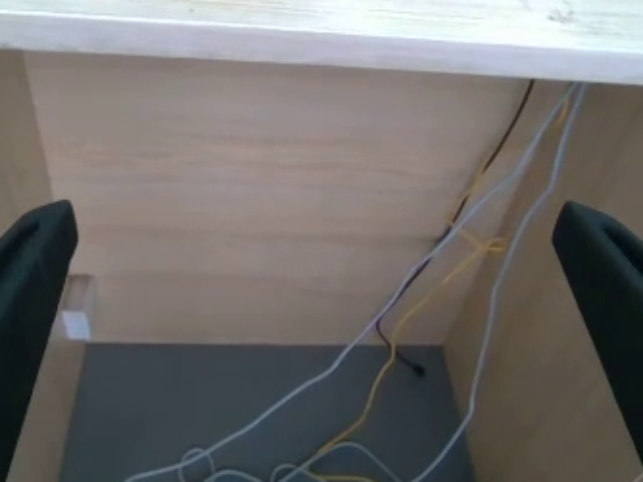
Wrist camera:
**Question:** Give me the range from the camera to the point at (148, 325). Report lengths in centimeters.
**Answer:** 117.9 cm

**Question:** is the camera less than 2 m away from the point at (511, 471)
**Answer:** yes

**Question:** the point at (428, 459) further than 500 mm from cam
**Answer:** yes

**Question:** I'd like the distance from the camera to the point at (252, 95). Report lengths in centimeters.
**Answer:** 83.6 cm

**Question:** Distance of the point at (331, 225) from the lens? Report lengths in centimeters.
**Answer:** 103.2 cm

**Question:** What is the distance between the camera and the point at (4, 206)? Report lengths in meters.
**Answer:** 0.701 m

